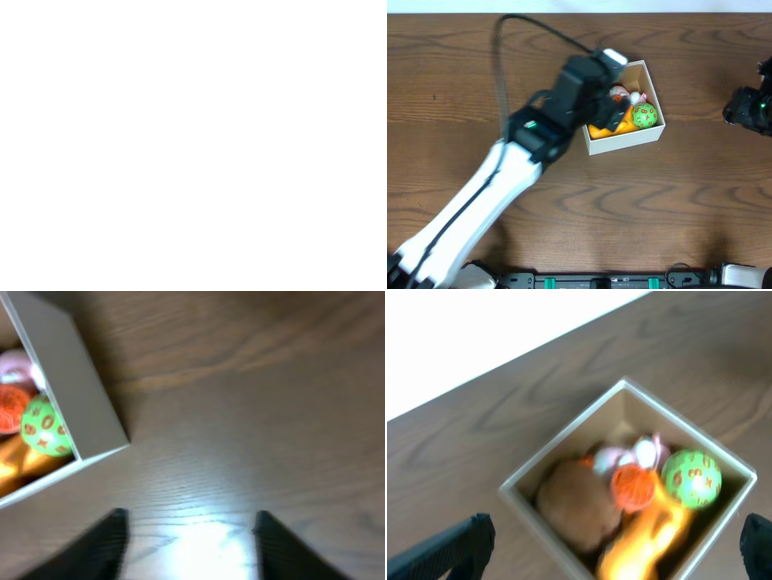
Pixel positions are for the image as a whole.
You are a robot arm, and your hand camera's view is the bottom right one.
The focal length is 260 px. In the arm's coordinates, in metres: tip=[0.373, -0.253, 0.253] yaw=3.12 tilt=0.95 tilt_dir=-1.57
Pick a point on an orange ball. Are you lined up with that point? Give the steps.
Orange ball: at (631, 488)
Where the gripper would land if lowered straight down: (617, 557)
Error right in the image: about 0.016 m
Error up in the image: about 0.070 m
Image right, in the arm's axes = (cos(yaw), sin(yaw)) = (cos(3.12), sin(3.12)) = (-1.000, 0.022)
Image up, in the arm's axes = (-sin(yaw), cos(yaw)) = (-0.022, -1.000)
Move = error right * image right + error up * image up = 0.016 * (-1.000, 0.022) + 0.070 * (-0.022, -1.000) = (-0.018, -0.070) m
Target = tip + move = (0.373, -0.253) + (-0.018, -0.070) = (0.355, -0.323) m
Distance to move = sqrt((-0.018)^2 + (-0.070)^2) = 0.072 m
Lined up (within 0.02 m)? 0.072 >= 0.02, so no
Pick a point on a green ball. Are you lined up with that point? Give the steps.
Green ball: at (692, 478)
Where the gripper would land if lowered straight down: (617, 557)
Error right in the image: about 0.078 m
Error up in the image: about 0.074 m
Image right, in the arm's axes = (cos(yaw), sin(yaw)) = (cos(3.12), sin(3.12)) = (-1.000, 0.022)
Image up, in the arm's axes = (-sin(yaw), cos(yaw)) = (-0.022, -1.000)
Move = error right * image right + error up * image up = 0.078 * (-1.000, 0.022) + 0.074 * (-0.022, -1.000) = (-0.080, -0.072) m
Target = tip + move = (0.373, -0.253) + (-0.080, -0.072) = (0.293, -0.325) m
Distance to move = sqrt((-0.080)^2 + (-0.072)^2) = 0.108 m
Lined up (within 0.02 m)? 0.108 >= 0.02, so no
